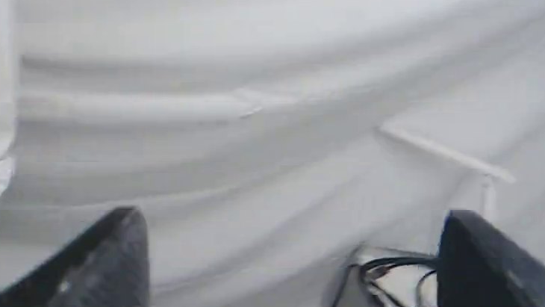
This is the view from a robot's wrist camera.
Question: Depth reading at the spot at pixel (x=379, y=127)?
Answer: 82.4cm.

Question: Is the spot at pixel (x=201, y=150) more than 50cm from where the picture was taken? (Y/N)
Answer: Y

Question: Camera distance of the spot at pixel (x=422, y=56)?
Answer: I'd estimate 76.0cm.

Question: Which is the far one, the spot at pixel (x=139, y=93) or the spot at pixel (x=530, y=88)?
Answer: The spot at pixel (x=530, y=88) is further away.

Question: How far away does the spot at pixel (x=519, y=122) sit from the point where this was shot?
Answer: It's about 90.5cm away.

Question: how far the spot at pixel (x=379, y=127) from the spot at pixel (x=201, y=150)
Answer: 23.0cm or so.

